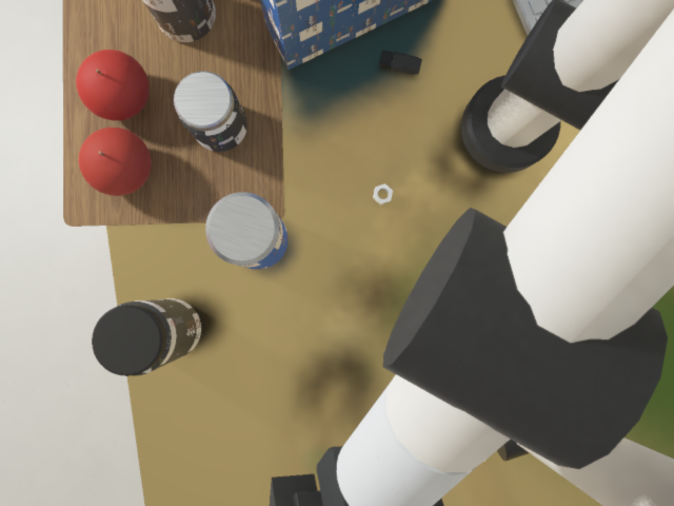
Along the viewing direction, how far away is the plug at column 400, row 62, in cm?

64.4

Give me the range from the camera to the can at column 246, row 231. [cm]

51.9

distance camera the jar at column 144, row 335
[cm]

49.0

What is the distance between the plug at column 400, row 62 and the jar at column 144, row 335, measured point to point, in cm?

39.4

How far are the point at column 475, row 371 and the point at column 93, row 155 from each other, in cm?

48.8

